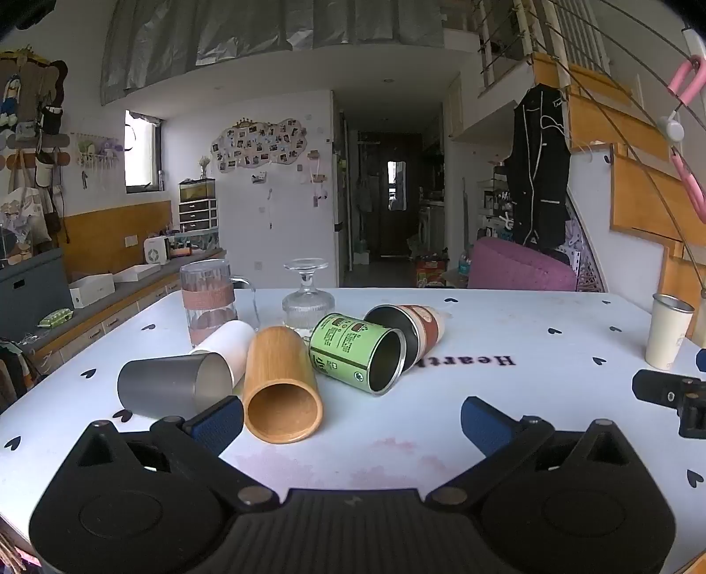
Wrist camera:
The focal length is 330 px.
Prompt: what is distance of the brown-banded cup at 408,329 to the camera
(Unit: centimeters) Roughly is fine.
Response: 34 cm

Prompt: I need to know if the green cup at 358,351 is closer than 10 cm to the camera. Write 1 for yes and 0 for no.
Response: 0

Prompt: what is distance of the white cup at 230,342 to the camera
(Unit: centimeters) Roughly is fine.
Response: 33 cm

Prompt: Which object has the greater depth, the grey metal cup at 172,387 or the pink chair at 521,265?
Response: The pink chair

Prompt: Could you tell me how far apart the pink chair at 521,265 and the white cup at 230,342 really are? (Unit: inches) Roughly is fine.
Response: 39 in

